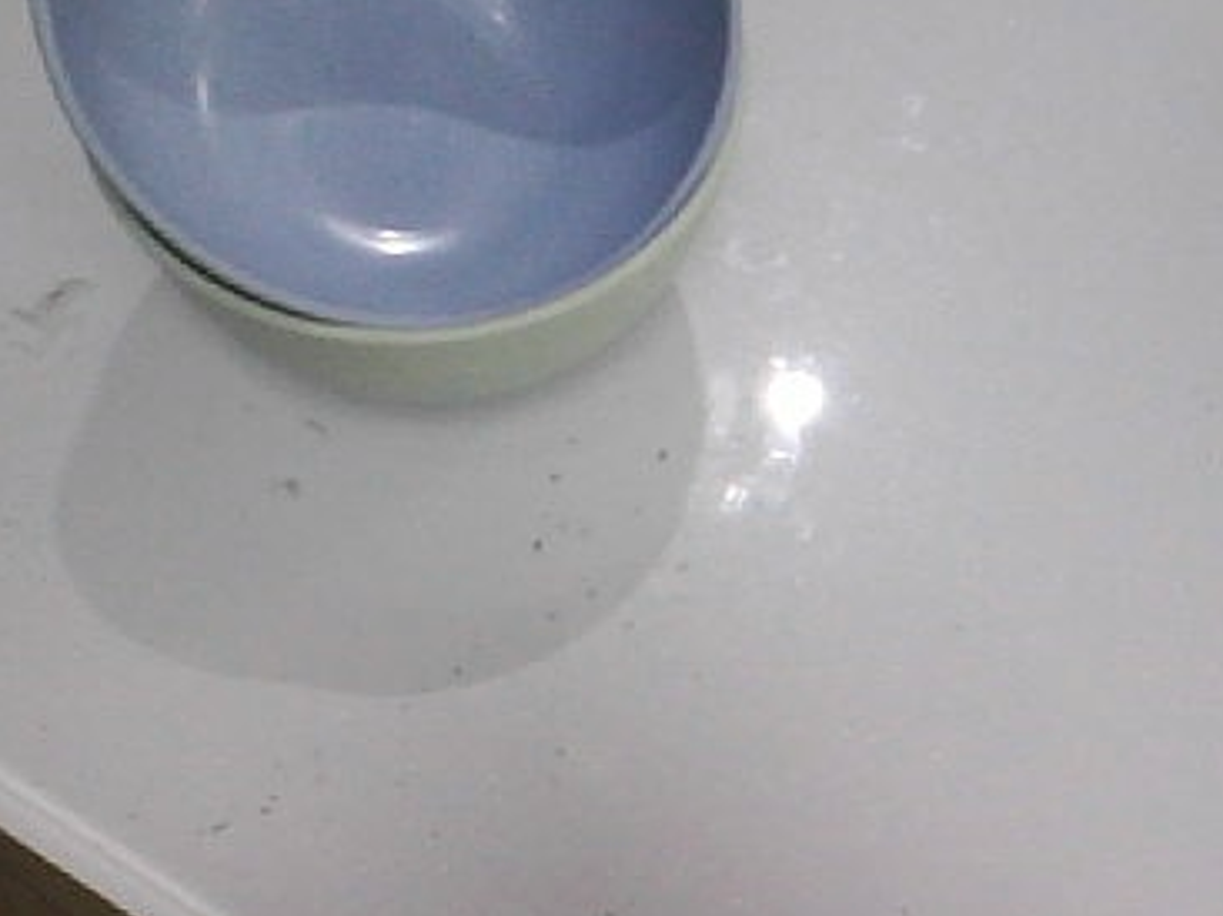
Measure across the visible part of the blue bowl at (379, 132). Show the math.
Real size ~ 12.3 cm
Edges: (78, 135), (720, 135)
Size in pixels = 720 - 78 = 642 px
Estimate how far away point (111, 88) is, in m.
0.33
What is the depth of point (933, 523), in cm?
36.4
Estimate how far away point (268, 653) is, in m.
0.35
